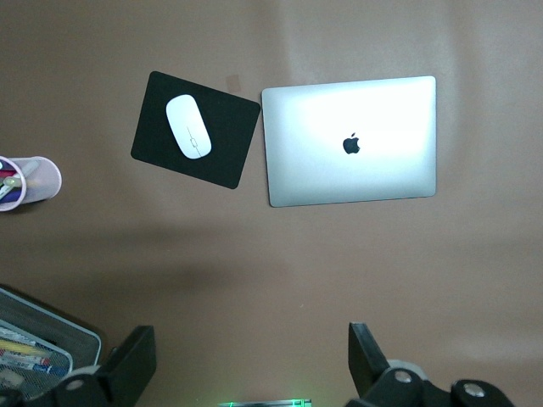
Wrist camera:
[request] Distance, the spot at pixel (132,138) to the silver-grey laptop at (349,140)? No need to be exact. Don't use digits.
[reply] three hundred ninety-six millimetres
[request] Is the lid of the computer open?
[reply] No, the lid is closed.
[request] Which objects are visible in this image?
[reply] Laptop, mouse, mouse pad, pen cup, mesh container, pens, gripper parts
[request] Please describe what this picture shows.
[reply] The picture shows a brown surface viewed from above, holding a closed silver laptop, a white mouse on a dark mouse pad, a light-coloured cup of pens and a mesh container of stationery, with dark gripper parts at the lower edge.
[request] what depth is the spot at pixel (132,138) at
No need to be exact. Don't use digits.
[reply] six hundred three millimetres
